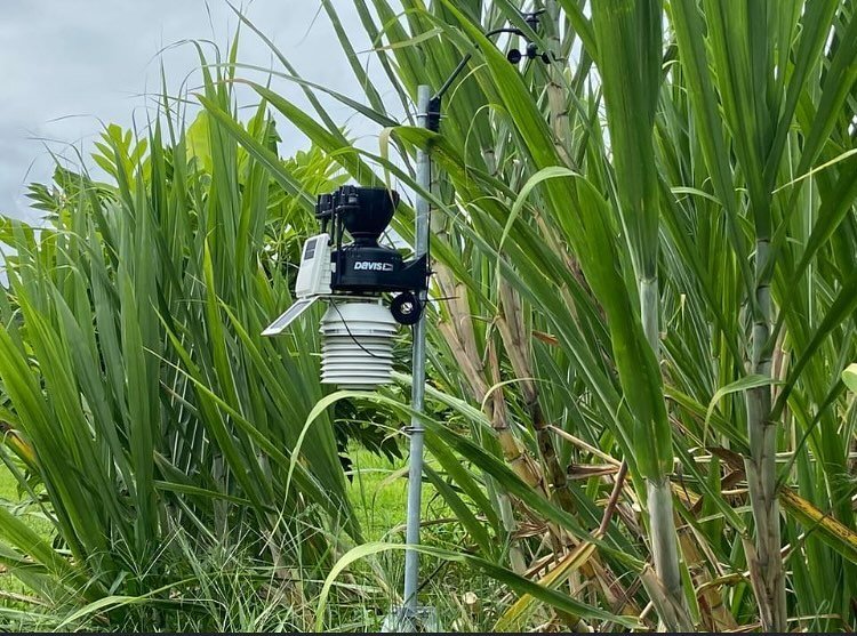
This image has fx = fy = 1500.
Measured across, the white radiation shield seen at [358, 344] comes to 0.21 m.
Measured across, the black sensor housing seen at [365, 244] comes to 0.21 m.
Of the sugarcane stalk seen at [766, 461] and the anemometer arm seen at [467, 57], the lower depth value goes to the sugarcane stalk.
